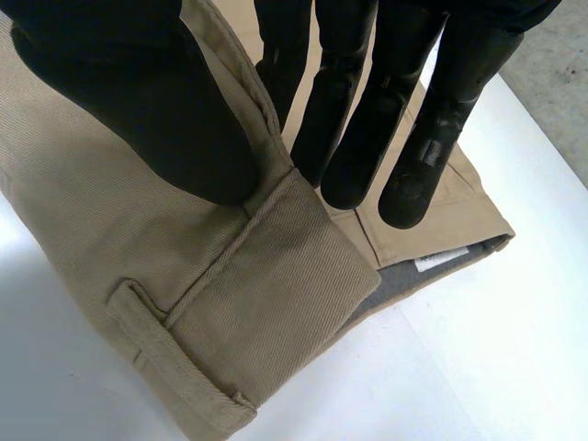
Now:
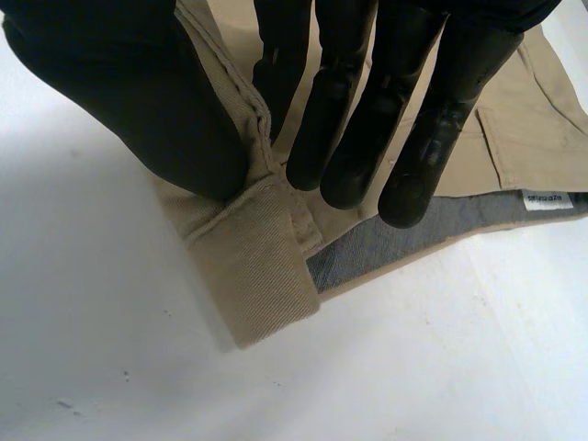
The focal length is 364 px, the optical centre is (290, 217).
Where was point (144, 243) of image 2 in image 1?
[45, 313]
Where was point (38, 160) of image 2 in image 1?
out of view
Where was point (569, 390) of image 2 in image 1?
[484, 370]
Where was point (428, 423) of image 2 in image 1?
[351, 429]
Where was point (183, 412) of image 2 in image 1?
out of view
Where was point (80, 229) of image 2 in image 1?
out of view
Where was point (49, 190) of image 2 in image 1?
out of view
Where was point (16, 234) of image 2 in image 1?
out of view
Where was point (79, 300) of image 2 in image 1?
out of view
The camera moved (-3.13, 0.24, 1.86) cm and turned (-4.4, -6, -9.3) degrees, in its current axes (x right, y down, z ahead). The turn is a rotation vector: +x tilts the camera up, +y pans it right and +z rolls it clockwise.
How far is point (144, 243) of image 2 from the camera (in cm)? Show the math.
Same point in image 1: (45, 313)
Lens distortion: small
Corrected for the turn = (45, 313) rotated by (4.4, 6, 9.3) degrees = (90, 244)
Shift in x = 90 − 144 = -54 px
Pixels from centre = 90 − 290 = -200 px
Depth = (focal length × move right − pixels from centre × move ahead) / shift = (364 × (-3.13) − (-200) × 1.86) / (-54) = (-1139.32 − (-372)) / (-54) = -767.32 / (-54) = 14.2 cm
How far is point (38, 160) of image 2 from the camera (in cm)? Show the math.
Same point in image 1: out of view, so can't triangulate
Depth ≈ 12.7 cm
